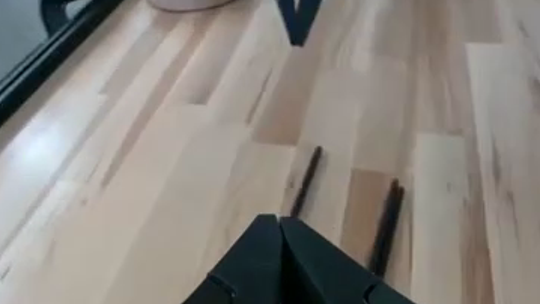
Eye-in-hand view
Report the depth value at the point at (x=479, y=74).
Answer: About 44.2 centimeters.
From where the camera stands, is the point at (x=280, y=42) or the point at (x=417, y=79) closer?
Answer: The point at (x=417, y=79).
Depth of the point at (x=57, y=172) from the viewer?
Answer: About 38.3 centimeters.
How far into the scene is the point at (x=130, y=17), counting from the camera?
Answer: About 58.9 centimeters.
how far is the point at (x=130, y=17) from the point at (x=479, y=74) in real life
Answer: About 39.6 centimeters.
